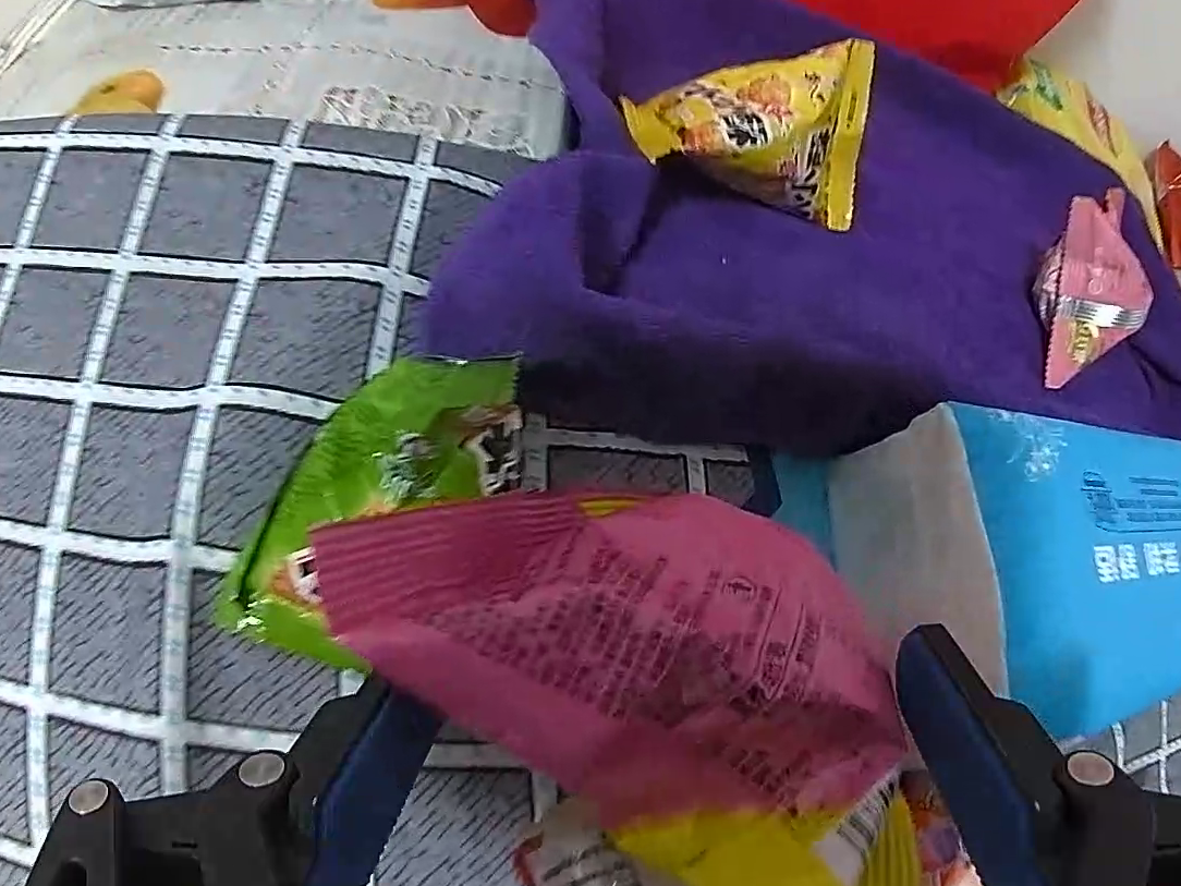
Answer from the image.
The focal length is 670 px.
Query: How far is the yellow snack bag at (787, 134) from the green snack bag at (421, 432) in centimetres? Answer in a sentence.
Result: The actual distance between the yellow snack bag at (787, 134) and the green snack bag at (421, 432) is close to 14.3cm.
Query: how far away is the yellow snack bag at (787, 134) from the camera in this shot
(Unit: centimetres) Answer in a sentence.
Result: Seen from the camera, the yellow snack bag at (787, 134) lies at a depth of 18.6cm.
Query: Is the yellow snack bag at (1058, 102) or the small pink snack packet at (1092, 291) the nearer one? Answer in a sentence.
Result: Of the yellow snack bag at (1058, 102) and the small pink snack packet at (1092, 291), the camera is closer to the small pink snack packet.
